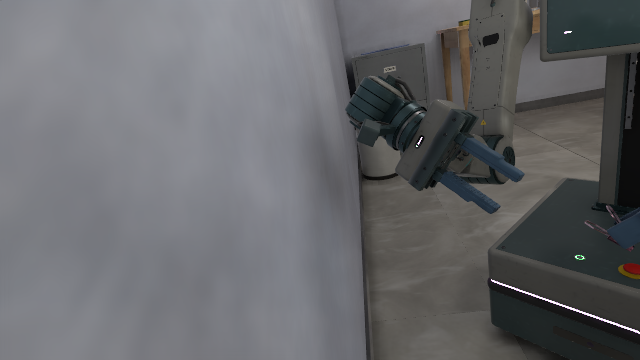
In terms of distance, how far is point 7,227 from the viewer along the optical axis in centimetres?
8.6

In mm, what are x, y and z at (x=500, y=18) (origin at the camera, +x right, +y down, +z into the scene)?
(376, -336, 746)

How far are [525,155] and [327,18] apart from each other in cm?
138.2

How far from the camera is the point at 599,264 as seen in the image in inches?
29.40

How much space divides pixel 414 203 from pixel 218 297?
1.676 m

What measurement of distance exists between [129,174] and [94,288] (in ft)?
0.138

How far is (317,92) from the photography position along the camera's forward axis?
750 mm

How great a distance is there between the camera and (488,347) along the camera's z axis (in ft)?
3.009

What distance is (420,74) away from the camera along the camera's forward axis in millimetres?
2341

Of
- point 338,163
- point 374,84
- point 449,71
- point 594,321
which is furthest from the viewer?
point 449,71

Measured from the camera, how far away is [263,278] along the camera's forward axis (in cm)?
25.3

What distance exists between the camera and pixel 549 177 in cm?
174.4

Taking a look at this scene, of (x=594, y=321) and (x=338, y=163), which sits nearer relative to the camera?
(x=594, y=321)

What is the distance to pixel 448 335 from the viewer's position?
978mm

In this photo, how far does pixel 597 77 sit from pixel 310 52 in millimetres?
3096

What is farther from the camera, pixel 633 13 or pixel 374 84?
pixel 633 13

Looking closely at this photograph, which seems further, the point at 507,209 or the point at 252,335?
the point at 507,209

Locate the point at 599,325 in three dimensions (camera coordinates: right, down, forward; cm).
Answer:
(56.5, 29.4, 72.5)

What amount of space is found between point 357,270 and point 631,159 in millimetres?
720

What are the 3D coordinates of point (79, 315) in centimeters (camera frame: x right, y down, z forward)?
(-6.8, 3.8, 10.1)

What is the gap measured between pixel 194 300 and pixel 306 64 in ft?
1.831

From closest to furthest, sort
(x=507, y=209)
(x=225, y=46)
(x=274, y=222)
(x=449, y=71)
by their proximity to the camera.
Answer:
(x=225, y=46), (x=274, y=222), (x=507, y=209), (x=449, y=71)

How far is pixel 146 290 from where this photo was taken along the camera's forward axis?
13.0cm
